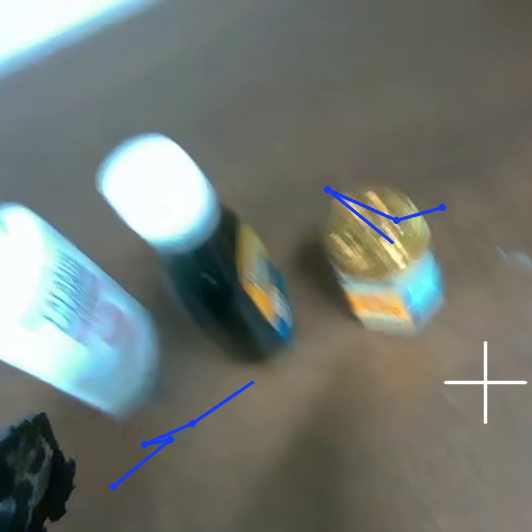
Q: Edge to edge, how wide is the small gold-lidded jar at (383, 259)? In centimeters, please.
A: about 3.9 cm
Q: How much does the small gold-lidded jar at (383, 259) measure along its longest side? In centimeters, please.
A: about 6.6 cm
